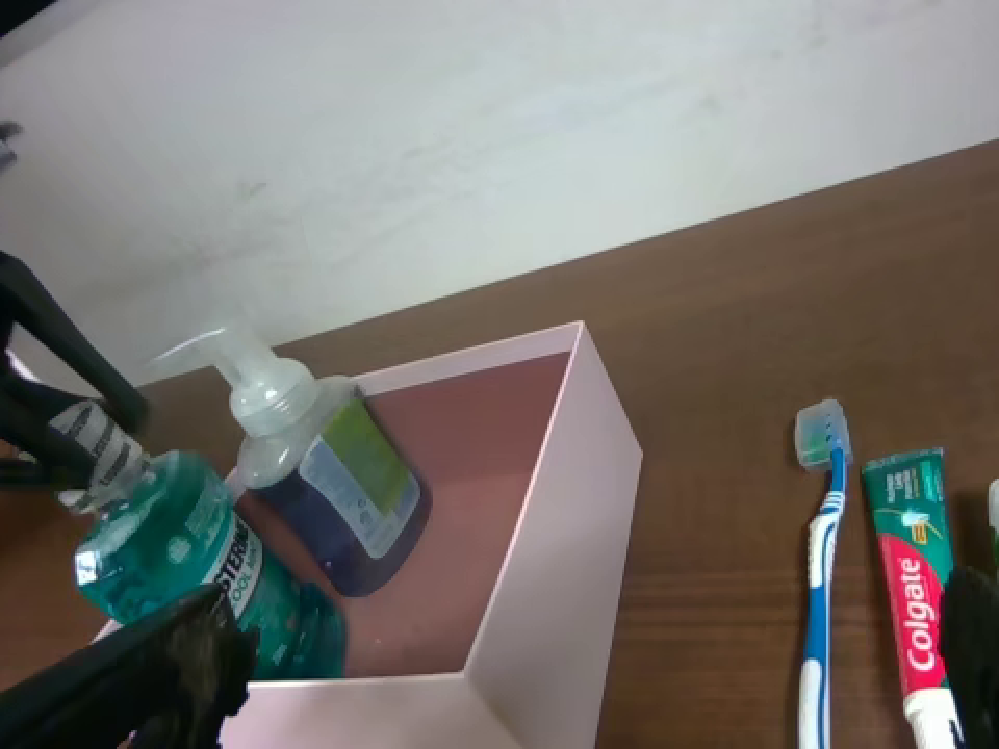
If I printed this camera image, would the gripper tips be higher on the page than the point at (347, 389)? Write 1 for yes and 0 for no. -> 0
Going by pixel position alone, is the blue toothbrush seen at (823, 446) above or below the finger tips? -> above
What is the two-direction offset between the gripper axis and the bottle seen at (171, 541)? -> left: 15.6 centimeters; down: 10.1 centimeters
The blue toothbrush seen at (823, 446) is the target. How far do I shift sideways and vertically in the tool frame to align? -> right: 12.2 centimeters; down: 9.2 centimeters
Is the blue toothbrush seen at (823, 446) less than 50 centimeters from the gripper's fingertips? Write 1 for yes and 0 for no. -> 1
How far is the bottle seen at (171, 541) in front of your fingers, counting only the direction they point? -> around 14.2 centimeters
